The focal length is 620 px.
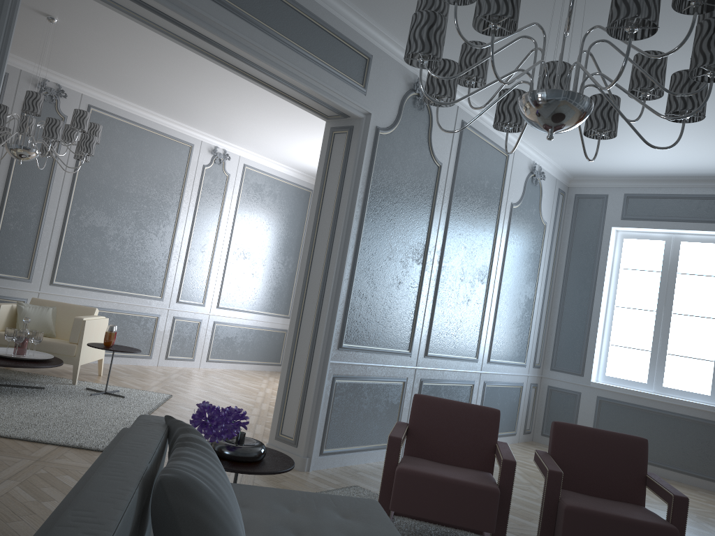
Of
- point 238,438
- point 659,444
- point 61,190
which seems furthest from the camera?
point 61,190

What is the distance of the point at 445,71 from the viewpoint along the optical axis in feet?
7.20

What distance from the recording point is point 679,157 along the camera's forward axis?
527cm

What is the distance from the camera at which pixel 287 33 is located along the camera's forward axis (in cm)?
333

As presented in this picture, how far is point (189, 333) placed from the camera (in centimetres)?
735

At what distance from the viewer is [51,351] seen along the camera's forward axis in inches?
200

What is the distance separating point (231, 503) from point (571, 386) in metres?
5.58

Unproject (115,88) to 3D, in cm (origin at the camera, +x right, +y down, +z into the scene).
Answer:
(-238, -166, 609)

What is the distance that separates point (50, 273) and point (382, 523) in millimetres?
5211

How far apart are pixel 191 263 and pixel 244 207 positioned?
104 centimetres

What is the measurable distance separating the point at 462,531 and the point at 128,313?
4.79m

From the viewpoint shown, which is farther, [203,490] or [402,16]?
[402,16]

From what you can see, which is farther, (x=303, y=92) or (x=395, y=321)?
(x=395, y=321)

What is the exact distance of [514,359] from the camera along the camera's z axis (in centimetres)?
584

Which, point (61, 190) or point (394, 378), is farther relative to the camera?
point (61, 190)

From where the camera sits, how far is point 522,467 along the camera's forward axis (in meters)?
4.92

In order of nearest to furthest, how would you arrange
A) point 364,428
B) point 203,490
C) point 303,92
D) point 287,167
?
point 203,490
point 303,92
point 364,428
point 287,167

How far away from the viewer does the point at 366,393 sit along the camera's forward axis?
4.10 m

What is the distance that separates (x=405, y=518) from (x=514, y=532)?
24.0 inches

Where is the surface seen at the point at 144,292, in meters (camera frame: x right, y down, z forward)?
(-2.36, 0.39, 6.85)

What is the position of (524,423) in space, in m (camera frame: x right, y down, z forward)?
(1.66, 1.65, 6.13)

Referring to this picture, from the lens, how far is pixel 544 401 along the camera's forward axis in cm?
629

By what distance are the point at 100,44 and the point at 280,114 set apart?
1714 mm
